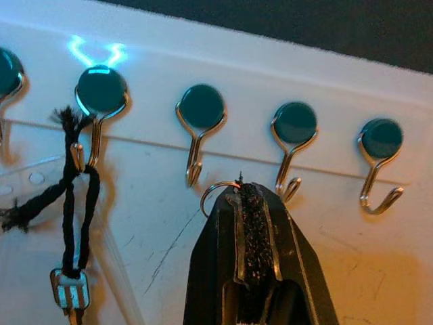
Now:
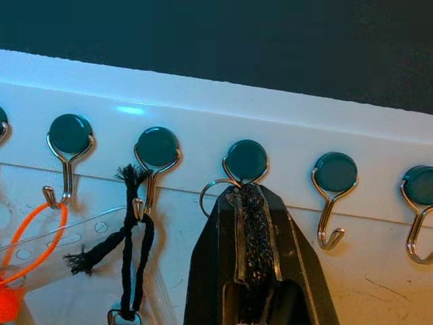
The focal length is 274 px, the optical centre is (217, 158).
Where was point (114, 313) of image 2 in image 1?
[57, 272]
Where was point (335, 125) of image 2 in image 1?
[297, 73]
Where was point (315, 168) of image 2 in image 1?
[274, 119]
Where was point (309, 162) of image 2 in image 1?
[269, 112]
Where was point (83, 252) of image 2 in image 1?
[16, 206]
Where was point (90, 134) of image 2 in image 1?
[21, 71]
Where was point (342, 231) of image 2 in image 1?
[298, 181]
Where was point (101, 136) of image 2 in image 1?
[33, 75]
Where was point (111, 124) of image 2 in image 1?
[46, 61]
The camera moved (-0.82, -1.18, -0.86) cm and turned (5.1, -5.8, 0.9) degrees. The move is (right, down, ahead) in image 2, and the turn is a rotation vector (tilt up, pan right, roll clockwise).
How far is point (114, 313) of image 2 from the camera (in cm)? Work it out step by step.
In image 1: (57, 272)
Lens distortion: small
With the camera's turn undone = (57, 272) rotated by (-5.1, 5.8, -0.9) degrees = (89, 297)
Disparity in x = 89 − 114 = -25 px
Pixels from centre = 89 − 217 = -128 px
Depth = (focal length × move right − pixels from centre × move ahead) / disparity = (274 × (-0.82) − (-128) × (-0.86)) / (-25) = (-224.68 − 110.08) / (-25) = -334.76 / (-25) = 13.4 cm
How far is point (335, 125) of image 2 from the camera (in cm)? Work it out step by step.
In image 1: (297, 73)
Lens distortion: small
With the camera's turn undone = (297, 73) rotated by (-5.1, 5.8, -0.9) degrees = (325, 95)
Disparity in y = 95 − 125 = -30 px
Pixels from centre = 95 − 158 = -63 px
Depth = (focal length × move down − pixels from centre × move ahead) / disparity = (274 × (-1.18) − (-63) × (-0.86)) / (-30) = (-323.32 − 54.18) / (-30) = -377.5 / (-30) = 12.6 cm
